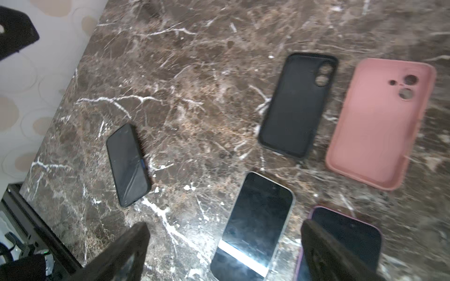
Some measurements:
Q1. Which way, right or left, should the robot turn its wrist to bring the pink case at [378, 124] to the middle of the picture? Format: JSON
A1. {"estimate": "right"}

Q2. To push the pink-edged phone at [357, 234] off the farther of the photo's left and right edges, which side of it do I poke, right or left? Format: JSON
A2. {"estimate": "right"}

